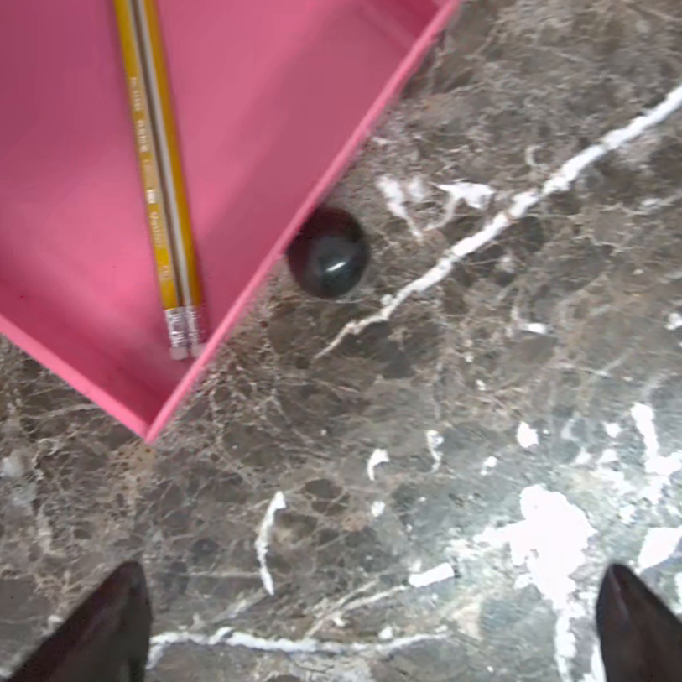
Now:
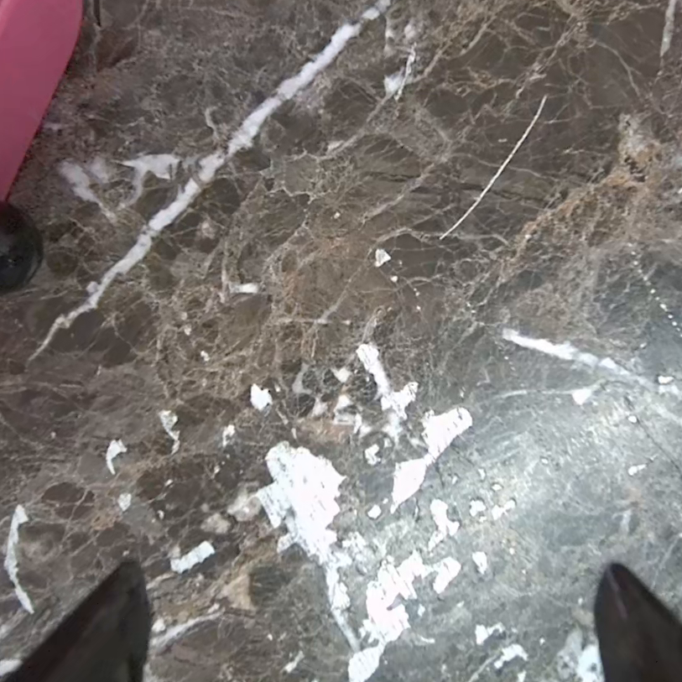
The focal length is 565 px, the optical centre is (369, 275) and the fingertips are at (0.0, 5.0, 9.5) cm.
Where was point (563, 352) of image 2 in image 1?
out of view
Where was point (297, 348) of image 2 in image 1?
[572, 395]
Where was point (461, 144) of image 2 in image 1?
out of view
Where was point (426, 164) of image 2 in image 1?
out of view
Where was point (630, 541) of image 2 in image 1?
out of view
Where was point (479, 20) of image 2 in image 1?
out of view
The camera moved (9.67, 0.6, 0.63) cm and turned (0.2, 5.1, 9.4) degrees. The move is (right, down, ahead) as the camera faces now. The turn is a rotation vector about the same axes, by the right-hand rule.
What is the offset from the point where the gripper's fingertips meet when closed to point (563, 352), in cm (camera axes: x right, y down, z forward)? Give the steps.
Same point in image 1: out of view, so can't triangulate
Depth ≈ 23.3 cm
Right of the camera ≈ 8.0 cm
Down from the camera ≈ 2.9 cm
From the fingertips = (right, down, depth) − fingertips = (8.0, 2.9, 23.3) − (0.0, 5.0, 9.5) = (8.0, -2.1, 13.8) cm
Between the fingers? no
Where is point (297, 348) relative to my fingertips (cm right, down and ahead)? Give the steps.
Same point in image 1: (572, 395)
Lens distortion: small
With the camera's turn undone = (572, 395) rotated by (-0.2, -5.1, -9.4) degrees = (533, 364)
Disparity in x = 533 − 297 = 236 px
Pixels from centre = 533 − 369 = 164 px
Depth = (focal length × move right − pixels from centre × move ahead) ÷ disparity = (565 × 9.67 − 164 × 0.63) ÷ 236 = (5463.55 − 103.32) ÷ 236 = 5360.23 ÷ 236 = 22.7 cm
Right of the camera ≈ -2.9 cm
Down from the camera ≈ 2.7 cm
From the fingertips = (right, down, depth) − fingertips = (-2.9, 2.7, 22.7) − (0.0, 5.0, 9.5) = (-2.9, -2.3, 13.2) cm
Between the fingers? no
